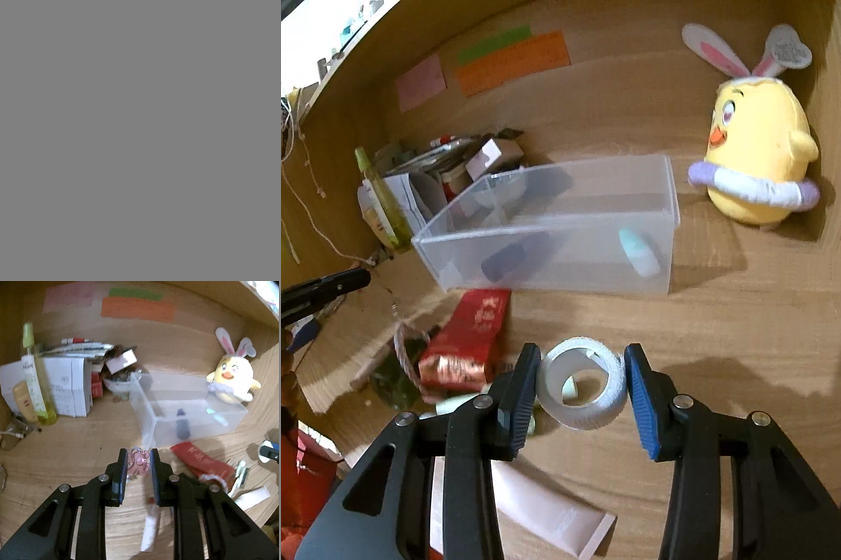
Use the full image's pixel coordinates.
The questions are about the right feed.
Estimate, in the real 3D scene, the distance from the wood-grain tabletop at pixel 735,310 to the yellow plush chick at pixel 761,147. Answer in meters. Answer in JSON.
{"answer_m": 0.157}
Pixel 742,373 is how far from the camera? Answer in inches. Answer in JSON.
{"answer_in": 5.6}
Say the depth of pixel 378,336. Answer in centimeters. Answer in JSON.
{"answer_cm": 27.2}
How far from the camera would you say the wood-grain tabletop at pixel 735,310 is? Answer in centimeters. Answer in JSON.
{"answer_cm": 18.0}
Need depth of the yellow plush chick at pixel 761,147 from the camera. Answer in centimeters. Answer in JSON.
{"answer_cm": 17.2}
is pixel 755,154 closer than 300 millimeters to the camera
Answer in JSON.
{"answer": true}
